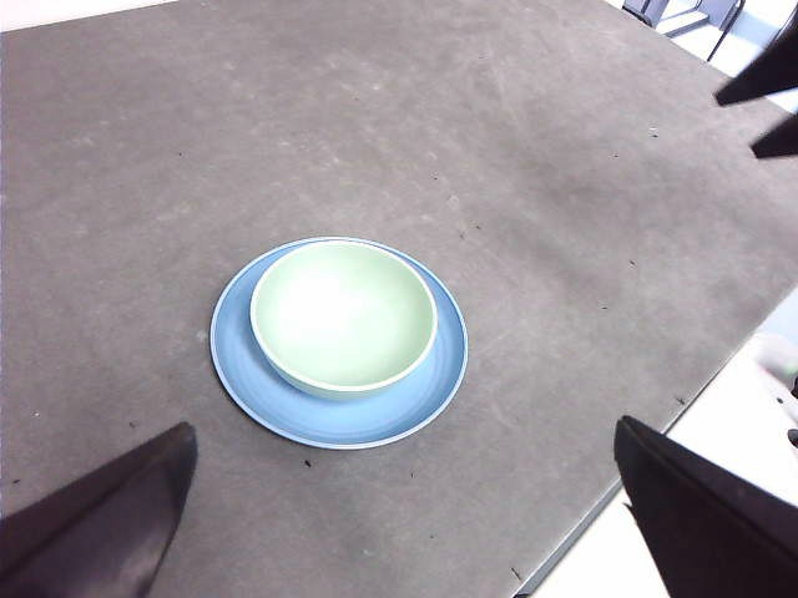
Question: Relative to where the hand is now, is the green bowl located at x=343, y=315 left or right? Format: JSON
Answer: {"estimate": "left"}

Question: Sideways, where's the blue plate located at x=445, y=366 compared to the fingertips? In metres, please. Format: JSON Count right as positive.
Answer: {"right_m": 0.029}

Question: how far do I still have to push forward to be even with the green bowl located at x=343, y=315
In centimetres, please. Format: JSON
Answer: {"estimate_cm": 34.0}

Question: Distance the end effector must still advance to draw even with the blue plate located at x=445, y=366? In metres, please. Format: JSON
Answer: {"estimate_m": 0.307}

